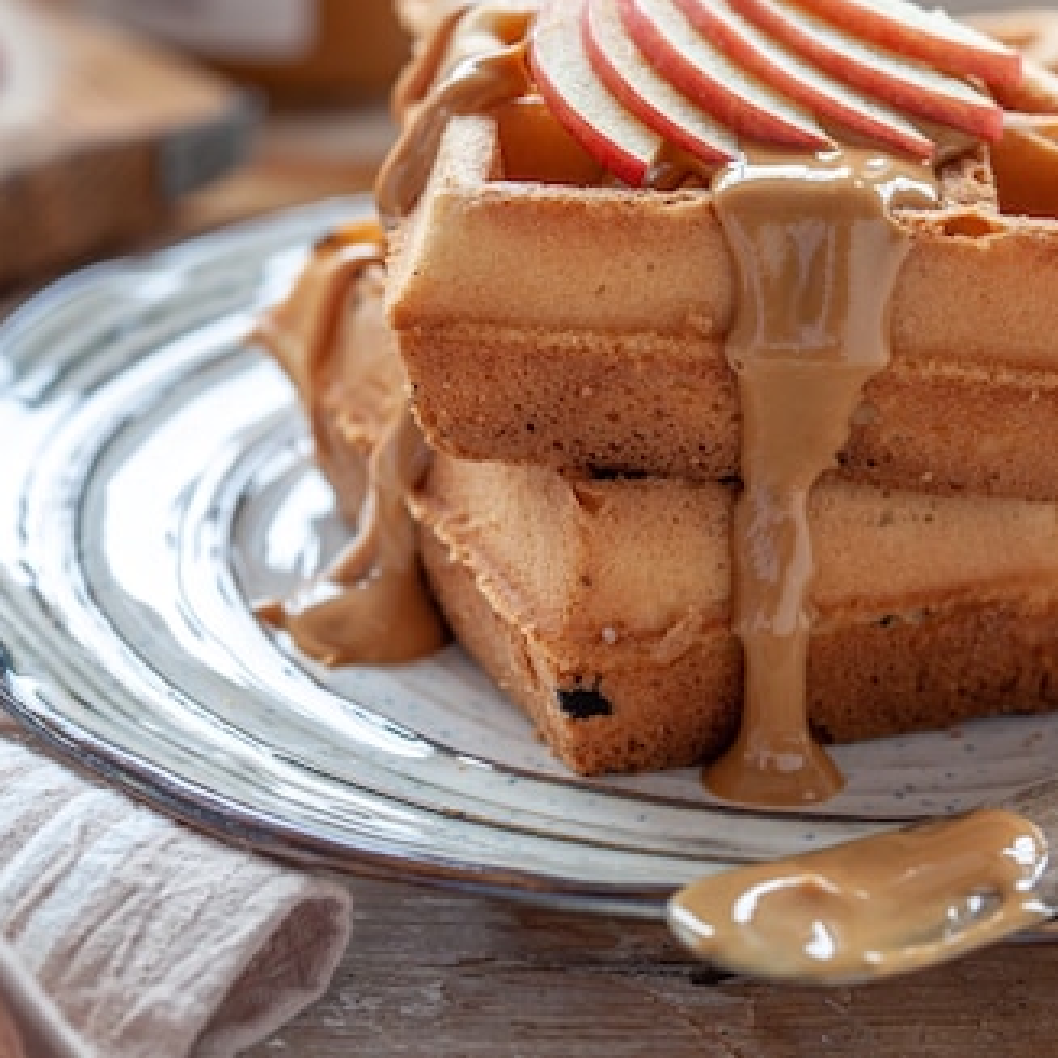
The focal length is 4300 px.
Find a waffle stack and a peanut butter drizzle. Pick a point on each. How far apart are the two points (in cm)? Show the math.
Waffle stack: pixel (952, 464), depth ≈ 46.1 cm
Peanut butter drizzle: pixel (312, 331), depth ≈ 51.6 cm
Offset across the image ≈ 7.3 cm
Depth offset = 51.6 − 46.1 = 5.5 cm
Distance = √(offset across the image² + depth offset²) = √(7.3² + 5.5²) = 9.1 cm
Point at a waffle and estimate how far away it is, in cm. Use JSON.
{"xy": [875, 600], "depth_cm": 47.3}
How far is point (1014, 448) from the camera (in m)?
0.460
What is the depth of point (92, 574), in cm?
49.5
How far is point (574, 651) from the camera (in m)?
0.461
